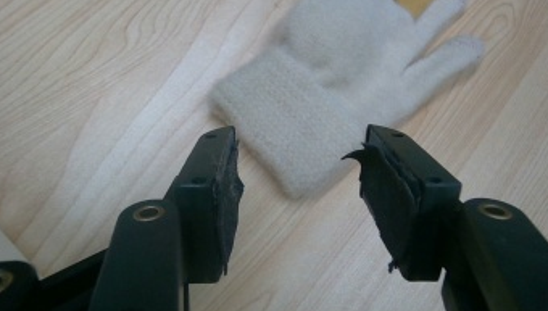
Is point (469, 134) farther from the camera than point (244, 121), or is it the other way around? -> Point (469, 134).
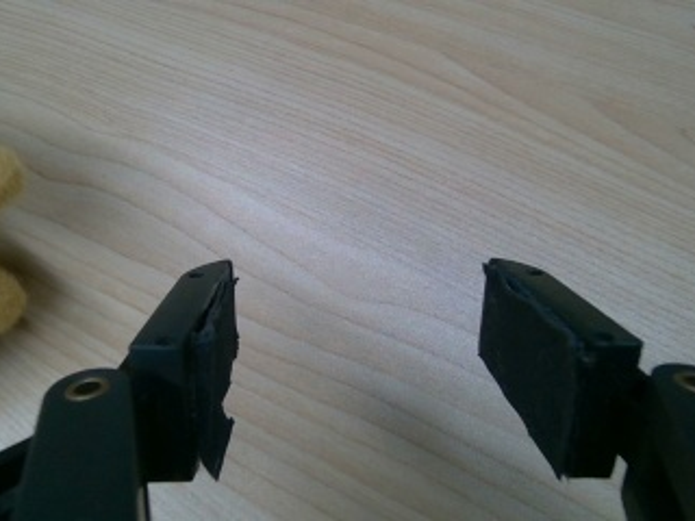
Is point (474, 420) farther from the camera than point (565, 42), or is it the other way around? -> Point (565, 42).
